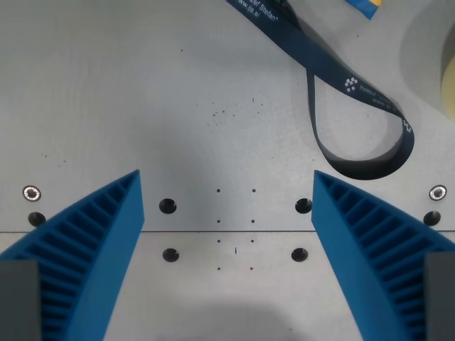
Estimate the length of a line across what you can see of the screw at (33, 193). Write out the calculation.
Real size ≈ 1.8 cm
Edges: (23, 193), (40, 193)
Size in the image = 40 − 23 = 17 px
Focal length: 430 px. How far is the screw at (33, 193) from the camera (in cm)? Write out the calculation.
Depth = focal length × real size ÷ size in the image = 430 × 1.8 ÷ 17 = 45.5 cm
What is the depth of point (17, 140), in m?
0.411
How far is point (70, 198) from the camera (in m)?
0.439
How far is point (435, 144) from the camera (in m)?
0.420
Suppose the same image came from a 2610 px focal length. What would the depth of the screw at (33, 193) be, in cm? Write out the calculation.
Depth = focal length × real size ÷ size in the image = 2610 × 1.8 ÷ 17 = 276.4 cm
